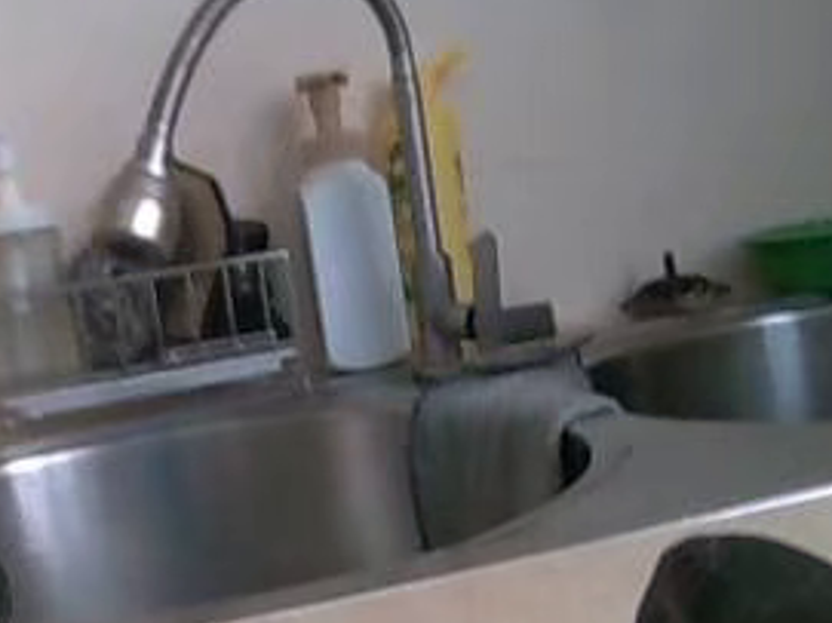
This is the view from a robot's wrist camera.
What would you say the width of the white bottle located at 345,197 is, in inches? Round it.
2 in
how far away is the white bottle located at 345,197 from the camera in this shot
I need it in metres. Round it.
0.82 m
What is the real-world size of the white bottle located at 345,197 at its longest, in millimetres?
137 mm
